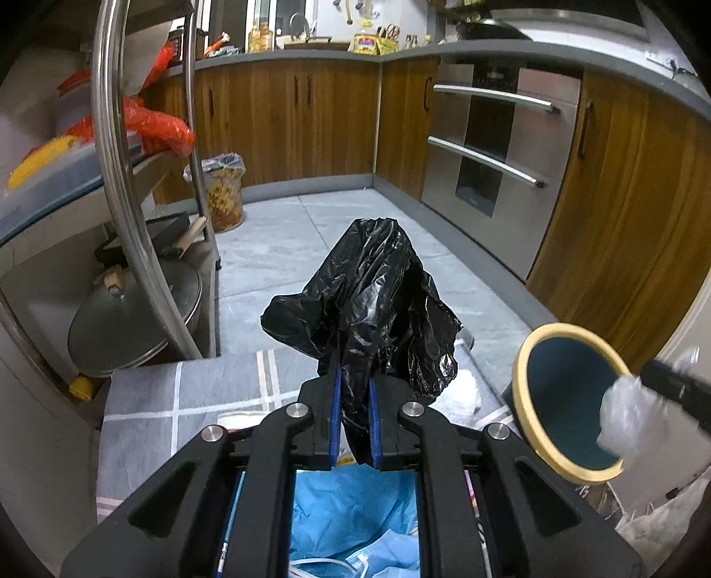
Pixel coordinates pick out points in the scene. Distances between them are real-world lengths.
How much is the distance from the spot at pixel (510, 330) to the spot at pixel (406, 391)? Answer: Roughly 745 mm.
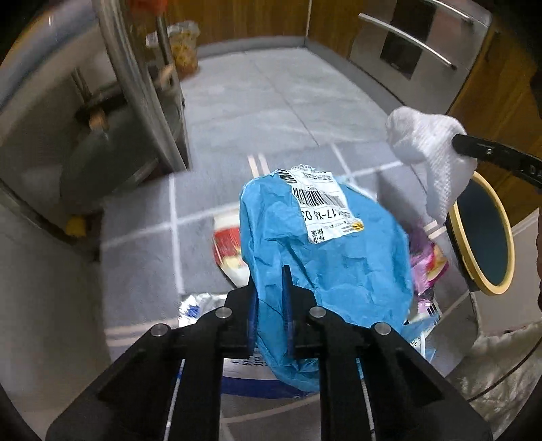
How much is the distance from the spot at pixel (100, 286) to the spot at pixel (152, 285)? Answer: Roughly 88 mm.
